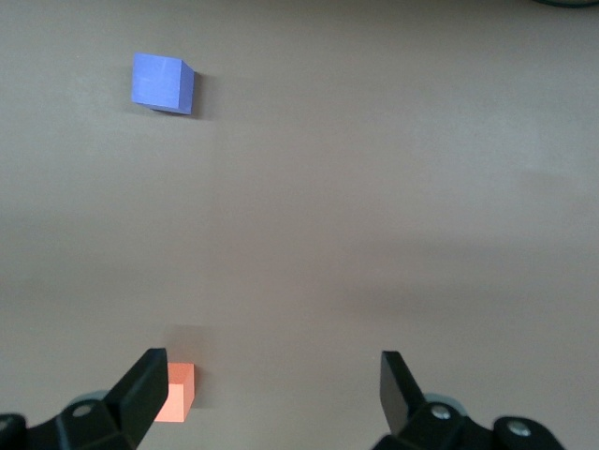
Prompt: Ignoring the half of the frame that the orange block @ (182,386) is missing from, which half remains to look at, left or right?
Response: left

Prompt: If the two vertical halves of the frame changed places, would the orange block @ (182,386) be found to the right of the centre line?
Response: yes

